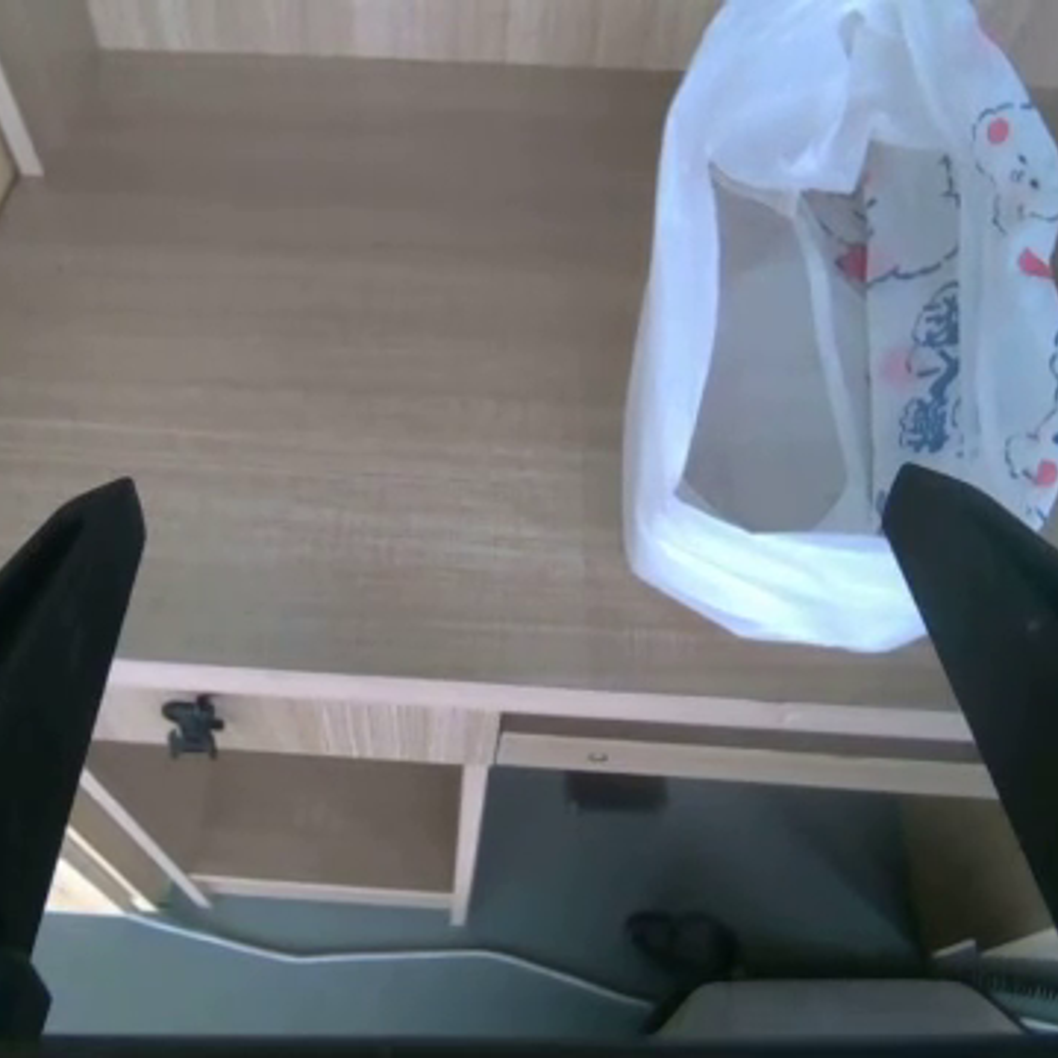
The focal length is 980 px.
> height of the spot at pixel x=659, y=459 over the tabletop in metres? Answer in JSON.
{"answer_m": 0.083}
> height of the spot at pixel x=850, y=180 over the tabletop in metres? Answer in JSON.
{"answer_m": 0.032}
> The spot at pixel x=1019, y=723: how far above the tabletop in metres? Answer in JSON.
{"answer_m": 0.285}
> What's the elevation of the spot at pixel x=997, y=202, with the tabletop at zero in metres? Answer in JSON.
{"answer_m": 0.089}
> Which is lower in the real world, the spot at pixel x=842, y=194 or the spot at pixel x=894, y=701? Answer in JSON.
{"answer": "spot at pixel x=894, y=701"}
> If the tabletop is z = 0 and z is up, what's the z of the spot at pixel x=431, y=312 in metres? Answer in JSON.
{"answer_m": 0.000}
